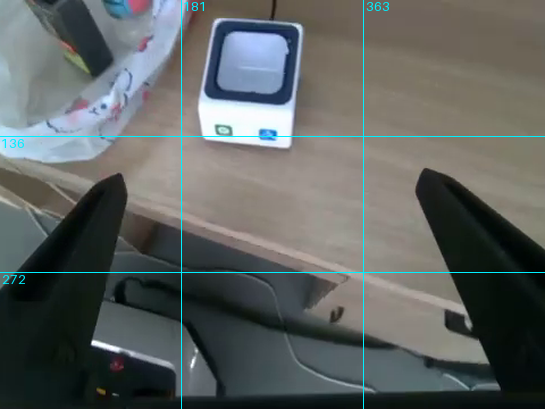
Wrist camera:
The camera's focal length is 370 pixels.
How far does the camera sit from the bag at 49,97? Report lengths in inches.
16 inches.
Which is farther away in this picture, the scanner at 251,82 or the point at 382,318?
The point at 382,318.
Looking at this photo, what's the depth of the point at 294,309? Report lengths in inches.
42 inches.
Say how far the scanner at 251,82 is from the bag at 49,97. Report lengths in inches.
10 inches.
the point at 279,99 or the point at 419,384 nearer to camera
The point at 279,99.
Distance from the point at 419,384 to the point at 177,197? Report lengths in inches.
37 inches.
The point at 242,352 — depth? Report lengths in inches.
40 inches.
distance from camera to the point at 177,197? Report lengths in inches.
15 inches.
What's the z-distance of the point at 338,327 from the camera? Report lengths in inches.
41 inches.
